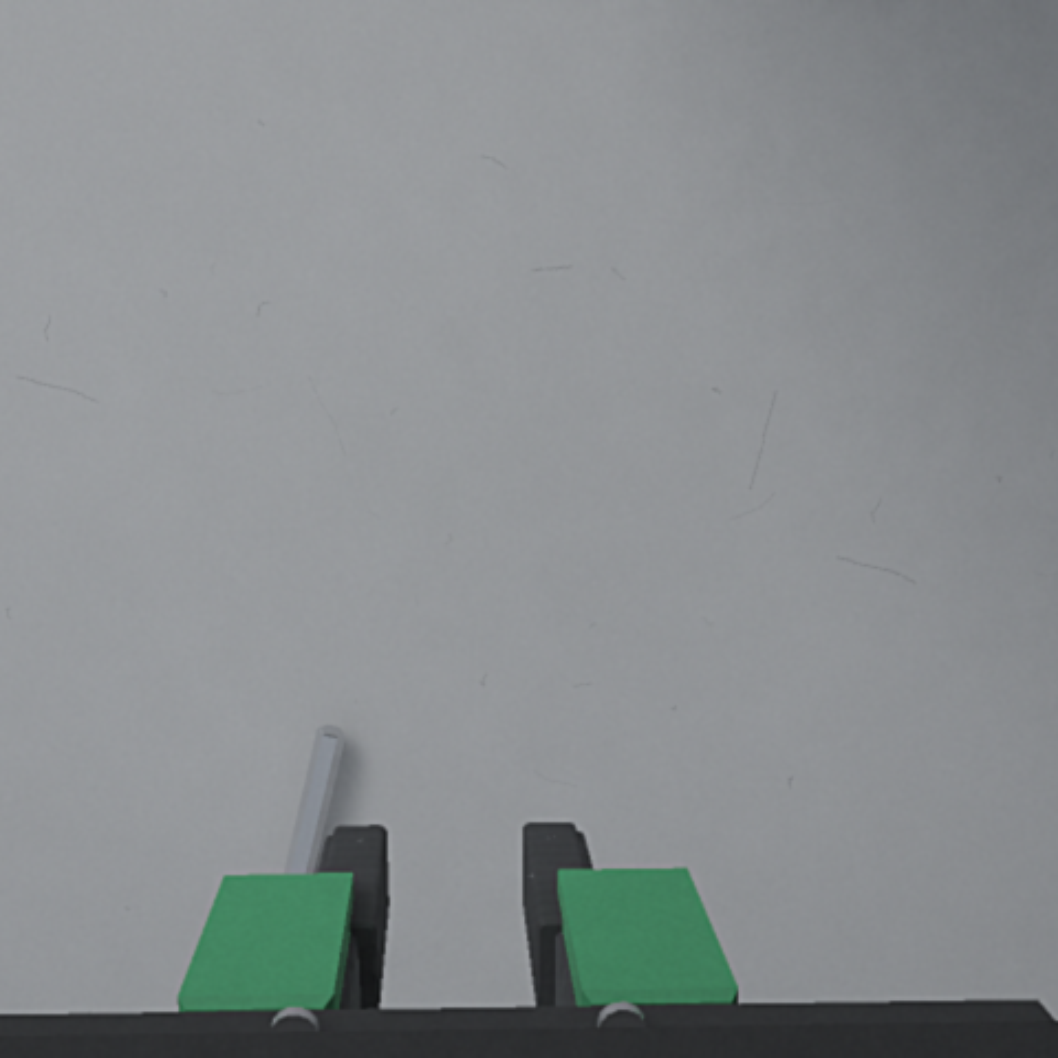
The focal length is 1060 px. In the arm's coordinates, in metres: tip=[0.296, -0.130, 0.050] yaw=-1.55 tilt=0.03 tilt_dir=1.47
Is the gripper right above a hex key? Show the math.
Hex key: pixel (316, 799)
Spot straight below the gripper: (460, 721)
Error right in the picture ≈ -0.030 m
Error up in the picture ≈ -0.014 m
Picture right, in the arm's axes = (cos(yaw), sin(yaw)) = (cos(-1.55), sin(-1.55)) = (0.021, -1.000)
Picture up, in the arm's axes = (-sin(yaw), cos(yaw)) = (1.000, 0.021)
Move = error right * picture right + error up * picture up = -0.030 * (0.021, -1.000) + (-0.014) * (1.000, 0.021) = (-0.015, 0.030) m
Goal = tip + move = (0.296, -0.130) + (-0.015, 0.030) = (0.281, -0.100) m
Length of the move = sqrt((-0.015)^2 + 0.030^2) = 0.034 m
Lined up (within 0.02 m)? 0.034 >= 0.02, so no
